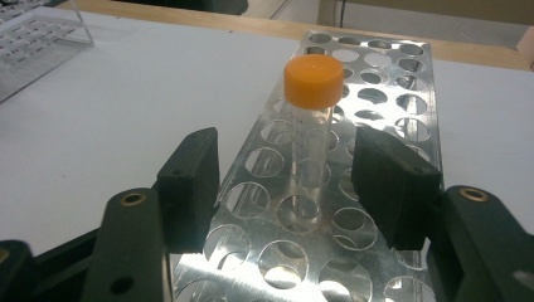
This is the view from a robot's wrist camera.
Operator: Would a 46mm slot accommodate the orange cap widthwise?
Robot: yes
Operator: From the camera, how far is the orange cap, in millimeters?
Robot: 94
